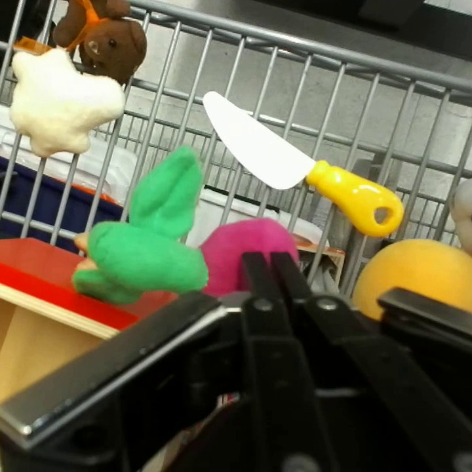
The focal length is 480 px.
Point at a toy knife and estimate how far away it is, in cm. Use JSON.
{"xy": [268, 156], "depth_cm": 28.2}
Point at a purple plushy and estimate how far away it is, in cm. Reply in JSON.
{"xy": [262, 236], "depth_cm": 18.2}
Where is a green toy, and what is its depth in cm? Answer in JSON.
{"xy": [143, 263], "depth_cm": 16.2}
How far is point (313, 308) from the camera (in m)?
0.13
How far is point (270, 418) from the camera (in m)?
0.08
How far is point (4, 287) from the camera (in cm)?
21.0
